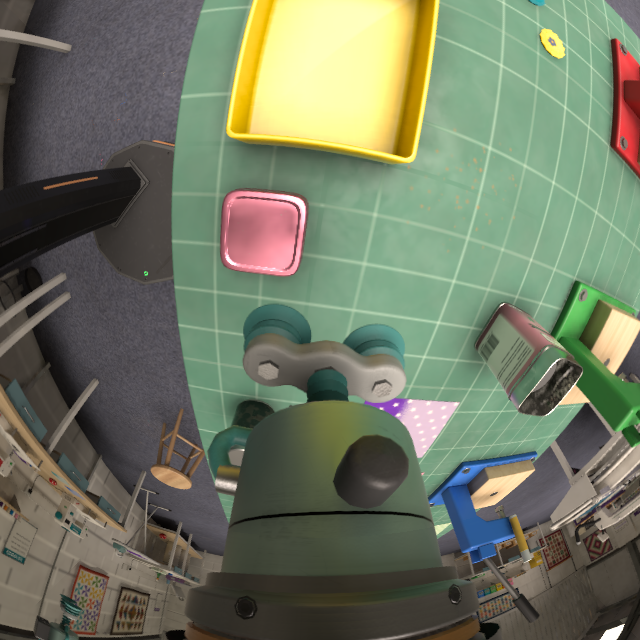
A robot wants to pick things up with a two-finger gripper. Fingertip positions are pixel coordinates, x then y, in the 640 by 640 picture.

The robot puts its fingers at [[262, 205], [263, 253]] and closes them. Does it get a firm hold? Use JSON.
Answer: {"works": false, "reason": "too_narrow"}

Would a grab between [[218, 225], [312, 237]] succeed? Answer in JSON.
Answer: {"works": true}

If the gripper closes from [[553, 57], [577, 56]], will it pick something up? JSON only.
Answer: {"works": false, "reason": "finger_hits_object"}

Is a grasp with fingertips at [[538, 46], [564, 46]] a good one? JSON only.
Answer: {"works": true}

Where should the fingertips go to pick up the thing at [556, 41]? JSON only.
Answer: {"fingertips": [[536, 48], [563, 39]]}

